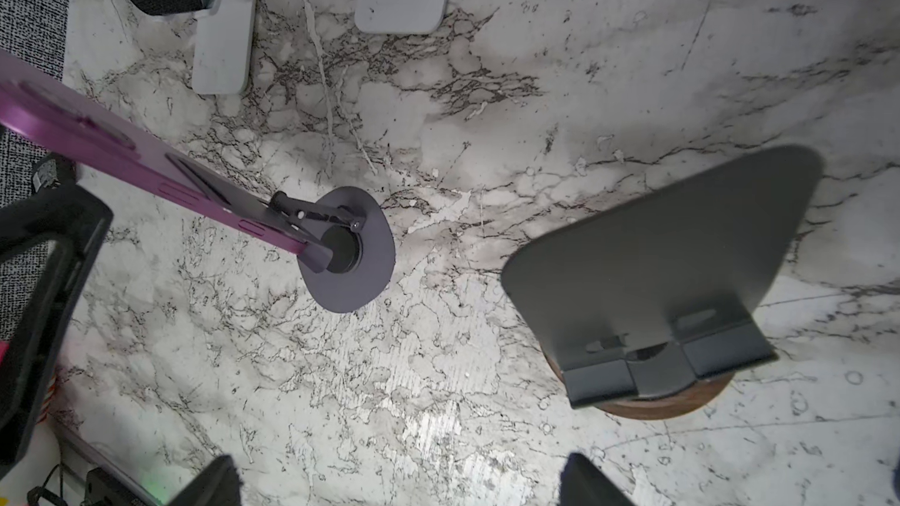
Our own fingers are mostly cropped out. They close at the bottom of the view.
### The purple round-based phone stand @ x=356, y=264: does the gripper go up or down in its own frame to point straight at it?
down

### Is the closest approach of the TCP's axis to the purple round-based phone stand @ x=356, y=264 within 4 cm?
no

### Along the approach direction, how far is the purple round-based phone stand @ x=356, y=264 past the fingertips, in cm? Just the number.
19.2

